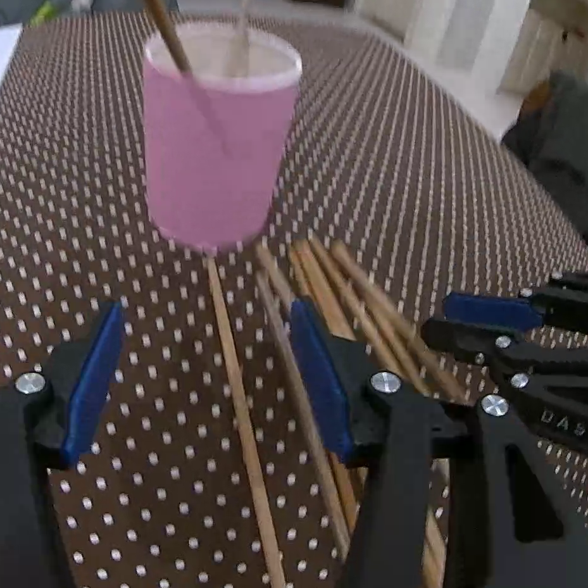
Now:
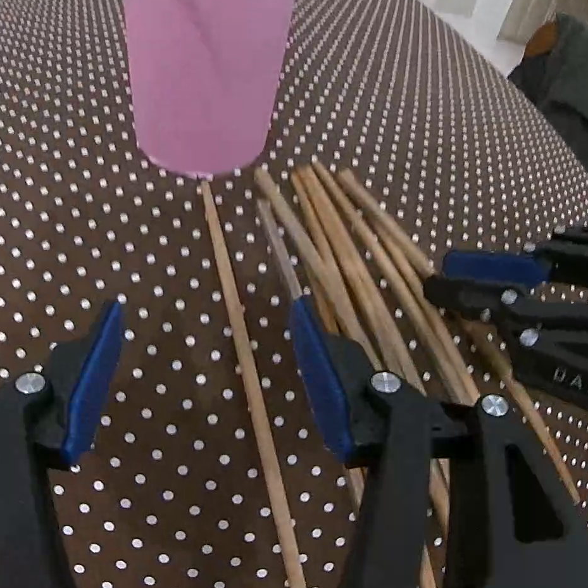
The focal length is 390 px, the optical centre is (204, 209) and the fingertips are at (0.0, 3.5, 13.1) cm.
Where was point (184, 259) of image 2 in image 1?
[190, 326]
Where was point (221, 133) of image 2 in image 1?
[226, 213]
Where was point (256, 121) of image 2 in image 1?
[257, 202]
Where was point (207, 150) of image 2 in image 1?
[212, 227]
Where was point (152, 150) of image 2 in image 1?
[163, 224]
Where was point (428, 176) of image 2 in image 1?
[417, 244]
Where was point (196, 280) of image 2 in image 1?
[200, 344]
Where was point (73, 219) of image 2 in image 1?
[90, 284]
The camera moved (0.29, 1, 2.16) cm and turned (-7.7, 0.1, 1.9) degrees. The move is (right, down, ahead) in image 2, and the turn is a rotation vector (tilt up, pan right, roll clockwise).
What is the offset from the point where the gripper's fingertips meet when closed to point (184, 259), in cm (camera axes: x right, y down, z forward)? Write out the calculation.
In image 1: (190, 326)
Lens distortion: too large to triangulate
Estimated depth ~ 17.4 cm
Right of the camera = (x - centre x) * depth / focal length = (184 - 204) * 17.4 / 390 = -0.9 cm
Down from the camera = (y - centre y) * depth / focal length = (259 - 209) * 17.4 / 390 = 2.2 cm
From the fingertips = (right, down, depth) - fingertips = (-0.9, 2.2, 17.4) - (0.0, 3.5, 13.1) = (-0.9, -1.3, 4.3) cm
Between the fingers? no
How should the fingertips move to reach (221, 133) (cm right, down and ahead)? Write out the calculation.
In image 1: (226, 213)
Lens distortion: small
Without the rotation = (226, 213) rotated by (7.7, -0.1, -1.9) degrees = (225, 160)
Shift in y = 160 - 133 = 27 px
Pixels from centre = 160 - 209 = -49 px
Depth = (focal length * move down - pixels from centre * move ahead) / shift = (390 * 1 - (-49) * 2.16) / 27 = (390 - (-105.84)) / 27 = 495.84 / 27 = 18.4 cm
Right of the camera = (x - centre x) * depth / focal length = (221 - 204) * 18.4 / 390 = 0.8 cm
Down from the camera = (y - centre y) * depth / focal length = (133 - 209) * 18.4 / 390 = -3.6 cm
From the fingertips = (right, down, depth) - fingertips = (0.8, -3.6, 18.4) - (0.0, 3.5, 13.1) = (0.8, -7.1, 5.3) cm
Between the fingers? no
